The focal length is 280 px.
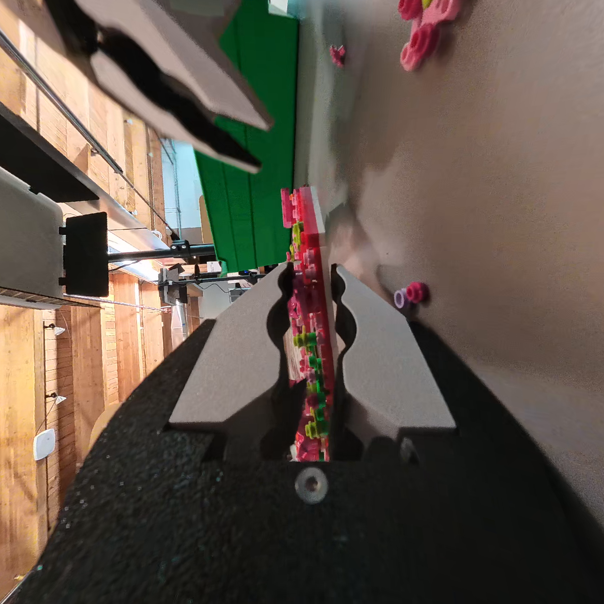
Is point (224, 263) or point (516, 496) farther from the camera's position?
point (224, 263)

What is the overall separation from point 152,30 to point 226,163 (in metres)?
0.187

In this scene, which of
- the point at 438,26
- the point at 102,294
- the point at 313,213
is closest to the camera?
the point at 438,26

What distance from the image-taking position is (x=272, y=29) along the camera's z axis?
21.9 cm

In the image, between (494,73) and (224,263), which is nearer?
(494,73)

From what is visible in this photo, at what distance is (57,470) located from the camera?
362.4 cm

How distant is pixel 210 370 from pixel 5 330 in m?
4.083

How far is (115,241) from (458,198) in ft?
16.863

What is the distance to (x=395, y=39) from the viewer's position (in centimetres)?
9.4

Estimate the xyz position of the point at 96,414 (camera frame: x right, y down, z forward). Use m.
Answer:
(-2.904, 1.578, 4.049)

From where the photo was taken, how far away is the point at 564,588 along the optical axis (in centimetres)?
4.2

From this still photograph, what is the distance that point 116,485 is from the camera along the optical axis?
0.181 feet

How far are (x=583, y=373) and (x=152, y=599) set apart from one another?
0.078 meters

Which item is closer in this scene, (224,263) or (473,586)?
(473,586)

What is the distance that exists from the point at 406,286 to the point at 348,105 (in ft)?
0.345

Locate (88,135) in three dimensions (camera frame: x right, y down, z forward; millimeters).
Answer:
(-3099, -2440, 4013)

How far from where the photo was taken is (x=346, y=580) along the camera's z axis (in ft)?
0.133

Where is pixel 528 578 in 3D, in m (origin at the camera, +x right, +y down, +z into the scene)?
(0.033, 0.040, 0.040)

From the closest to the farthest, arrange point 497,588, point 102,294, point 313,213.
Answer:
1. point 497,588
2. point 313,213
3. point 102,294

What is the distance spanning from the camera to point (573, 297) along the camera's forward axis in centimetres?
4.9

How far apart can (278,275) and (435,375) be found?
0.071 m

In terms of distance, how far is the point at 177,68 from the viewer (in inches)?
4.48

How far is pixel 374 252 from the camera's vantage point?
5.08 inches
